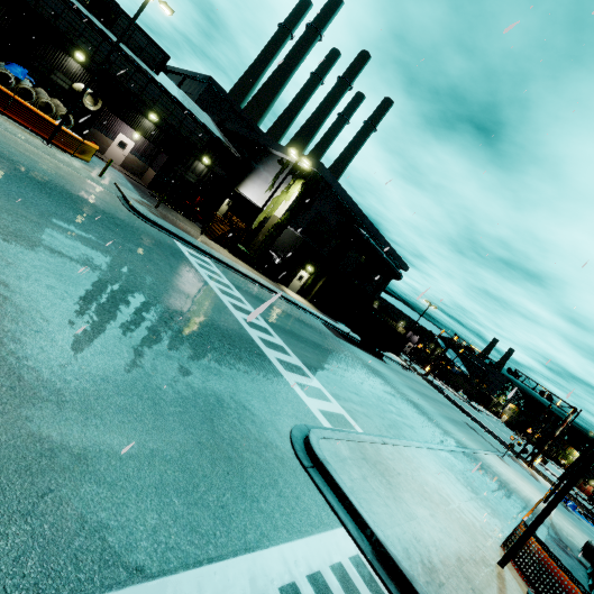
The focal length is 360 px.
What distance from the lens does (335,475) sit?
8412mm

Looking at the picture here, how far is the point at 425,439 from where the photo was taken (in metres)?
19.7

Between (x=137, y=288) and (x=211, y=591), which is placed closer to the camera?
(x=211, y=591)

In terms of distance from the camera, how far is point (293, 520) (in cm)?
658

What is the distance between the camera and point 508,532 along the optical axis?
45.9 ft

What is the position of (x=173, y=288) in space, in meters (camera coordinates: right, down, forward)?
(-4.52, -0.37, 13.11)

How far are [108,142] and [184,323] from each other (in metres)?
27.2

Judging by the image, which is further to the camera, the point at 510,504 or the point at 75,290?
the point at 510,504

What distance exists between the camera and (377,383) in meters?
25.1

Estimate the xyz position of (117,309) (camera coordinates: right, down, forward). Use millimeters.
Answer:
(-4402, 277, 8808)

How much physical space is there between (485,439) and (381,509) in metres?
39.1

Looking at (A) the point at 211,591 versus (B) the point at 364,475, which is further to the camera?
(B) the point at 364,475

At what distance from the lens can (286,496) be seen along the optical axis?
7028 mm

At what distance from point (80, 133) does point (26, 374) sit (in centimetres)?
2895

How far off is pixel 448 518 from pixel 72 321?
37.6 feet

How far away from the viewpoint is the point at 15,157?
45.0ft

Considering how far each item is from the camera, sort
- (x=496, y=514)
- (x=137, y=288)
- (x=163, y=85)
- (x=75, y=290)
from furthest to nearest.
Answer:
1. (x=163, y=85)
2. (x=496, y=514)
3. (x=137, y=288)
4. (x=75, y=290)

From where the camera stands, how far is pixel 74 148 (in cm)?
2052

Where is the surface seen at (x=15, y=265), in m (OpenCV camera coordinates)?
(-5.86, -0.67, 7.42)

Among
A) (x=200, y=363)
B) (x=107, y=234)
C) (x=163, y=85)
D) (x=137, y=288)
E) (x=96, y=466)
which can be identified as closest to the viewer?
(x=96, y=466)

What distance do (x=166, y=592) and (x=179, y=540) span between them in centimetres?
64

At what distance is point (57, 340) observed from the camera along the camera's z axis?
20.8 ft

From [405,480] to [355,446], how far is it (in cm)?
205
